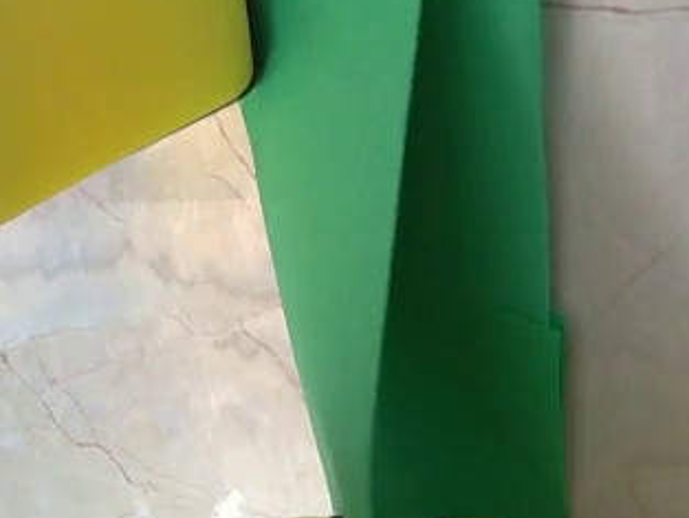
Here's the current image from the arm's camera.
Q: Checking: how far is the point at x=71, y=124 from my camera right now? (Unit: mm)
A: 85 millimetres.
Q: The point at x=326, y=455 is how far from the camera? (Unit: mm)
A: 108 millimetres.
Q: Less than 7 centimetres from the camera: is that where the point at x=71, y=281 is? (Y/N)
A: N.
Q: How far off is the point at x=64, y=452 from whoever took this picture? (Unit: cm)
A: 18.2 centimetres.
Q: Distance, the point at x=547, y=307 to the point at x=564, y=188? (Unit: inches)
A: 0.5 inches.
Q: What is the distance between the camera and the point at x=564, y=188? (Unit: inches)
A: 3.2 inches.
